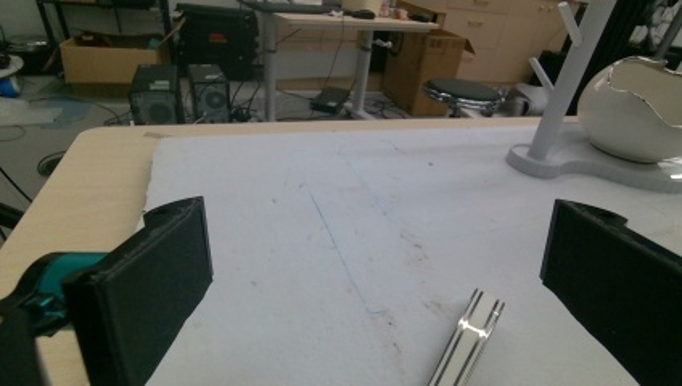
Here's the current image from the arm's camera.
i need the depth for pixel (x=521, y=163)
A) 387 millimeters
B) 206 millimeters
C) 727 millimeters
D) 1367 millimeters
A
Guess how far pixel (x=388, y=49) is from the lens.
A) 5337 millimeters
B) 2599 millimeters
B
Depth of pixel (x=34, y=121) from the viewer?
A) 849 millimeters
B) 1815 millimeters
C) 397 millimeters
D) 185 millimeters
B
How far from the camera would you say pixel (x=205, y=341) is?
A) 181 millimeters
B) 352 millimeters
A
